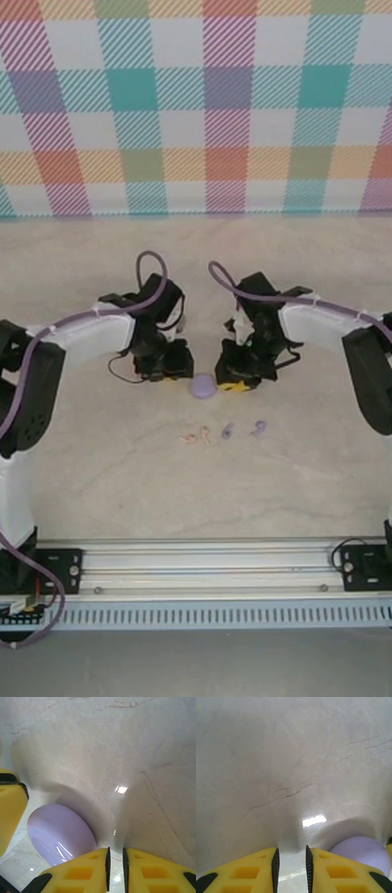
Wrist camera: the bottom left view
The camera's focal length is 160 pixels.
How do I reposition the tool tip sideways and up or down so it's aimed at the round lilac case at (60, 833)? Measure in centimeters.

2.9 to the left; 1.7 up

Find the distance between the round lilac case at (60, 833) and the camera. Measure in centimeters. Leave out the unit.

8.4

